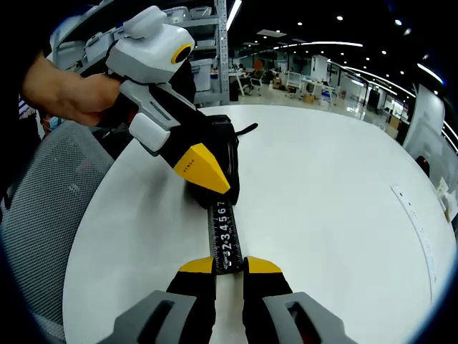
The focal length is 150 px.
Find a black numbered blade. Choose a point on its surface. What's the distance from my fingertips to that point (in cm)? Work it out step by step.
Where the fingertips would meet: at (236, 252), depth ~ 12.5 cm
Black numbered blade: at (225, 243), depth ~ 11.9 cm
Forward = object depth - fingertip depth = 11.9 - 12.5 = -0.6 cm
Right of the fingertips ~ -0.9 cm
Down from the fingertips ~ -1.2 cm
Straight-line distance = sqrt(forward**2 + right**2 + down**2) = sqrt((-0.6)**2 + (-0.9)**2 + (-1.2)**2) = 1.6 cm
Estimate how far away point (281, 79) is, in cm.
383.7
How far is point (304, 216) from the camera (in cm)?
15.9
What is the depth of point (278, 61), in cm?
396.0
